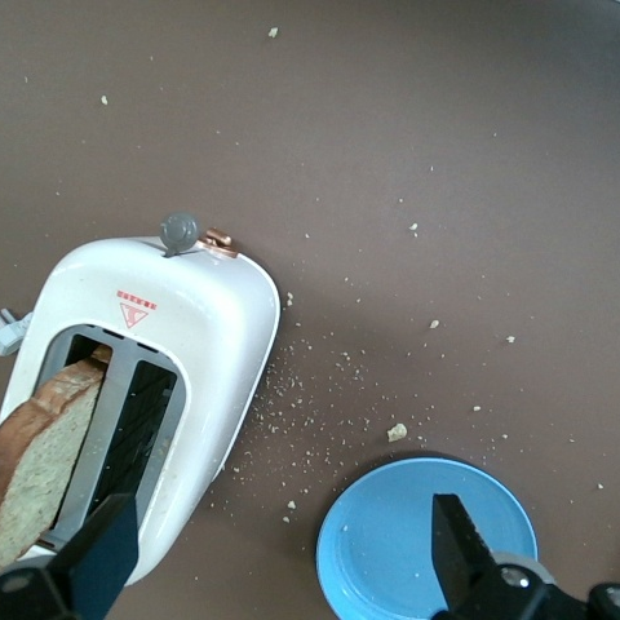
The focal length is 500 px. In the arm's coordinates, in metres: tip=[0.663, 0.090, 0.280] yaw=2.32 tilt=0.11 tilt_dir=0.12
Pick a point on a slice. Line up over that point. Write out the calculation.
Slice: at (17, 485)
Going straight down, the gripper lands at: (327, 329)
Gap right in the picture ≈ -0.142 m
Gap up in the picture ≈ -0.033 m
Picture right, in the arm's axes = (cos(yaw), sin(yaw)) = (cos(2.32), sin(2.32)) = (-0.681, 0.732)
Picture up, in the arm's axes = (-sin(yaw), cos(yaw)) = (-0.732, -0.681)
Move = gap right × picture right + gap up × picture up = -0.142 × (-0.681, 0.732) + (-0.033) × (-0.732, -0.681) = (0.121, -0.081) m
New position = tip + move = (0.663, 0.090) + (0.121, -0.081) = (0.784, 0.009) m
Length of the move = √(0.121² + (-0.081)²) = 0.146 m
Lined up to begin with (within 0.02 m)? 0.146 ≥ 0.02, so no
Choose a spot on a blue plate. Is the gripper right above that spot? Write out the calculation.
Blue plate: at (375, 571)
Going straight down, the gripper lands at: (327, 329)
Gap right in the picture ≈ 0.044 m
Gap up in the picture ≈ -0.235 m
Picture right, in the arm's axes = (cos(yaw), sin(yaw)) = (cos(2.32), sin(2.32)) = (-0.681, 0.732)
Picture up, in the arm's axes = (-sin(yaw), cos(yaw)) = (-0.732, -0.681)
Move = gap right × picture right + gap up × picture up = 0.044 × (-0.681, 0.732) + (-0.235) × (-0.732, -0.681) = (0.142, 0.192) m
New position = tip + move = (0.663, 0.090) + (0.142, 0.192) = (0.805, 0.282) m
Length of the move = √(0.142² + 0.192²) = 0.239 m
Lined up (within 0.02 m)? 0.239 ≥ 0.02, so no
